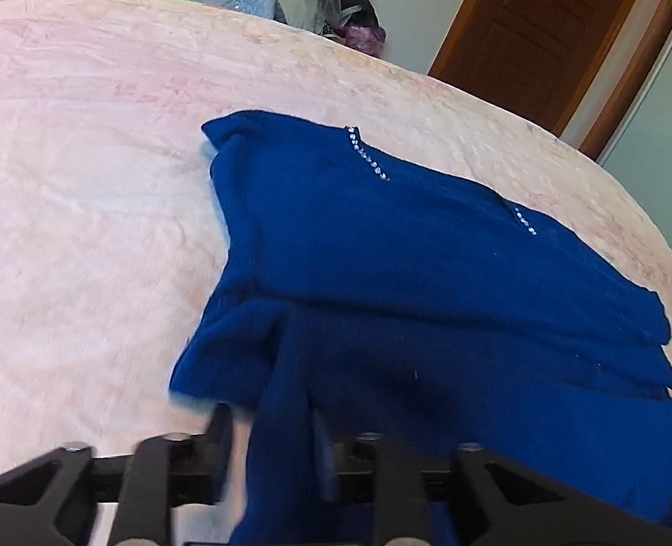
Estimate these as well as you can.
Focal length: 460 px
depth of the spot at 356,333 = 22.6 cm
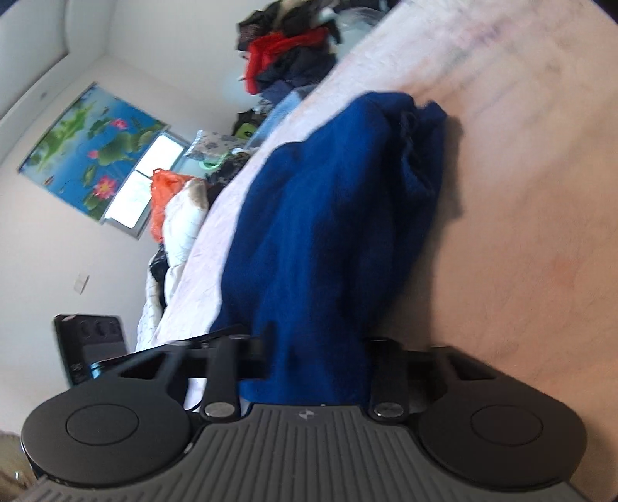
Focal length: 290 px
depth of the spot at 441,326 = 10.2 cm
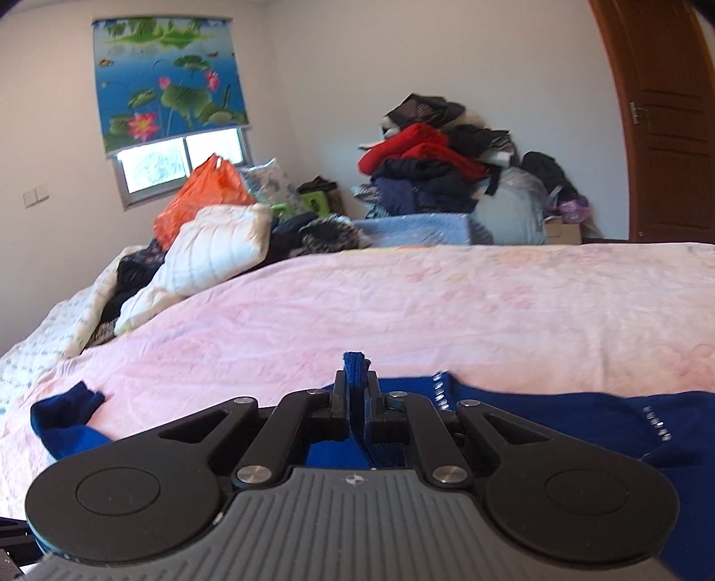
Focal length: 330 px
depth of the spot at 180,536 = 3.7 cm
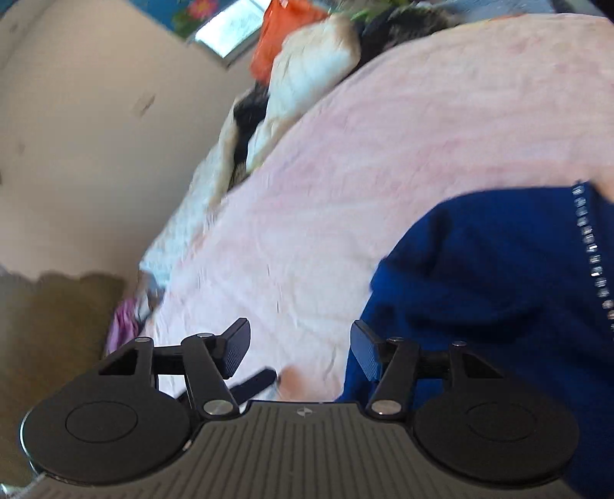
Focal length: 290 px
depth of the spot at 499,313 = 12.3 cm
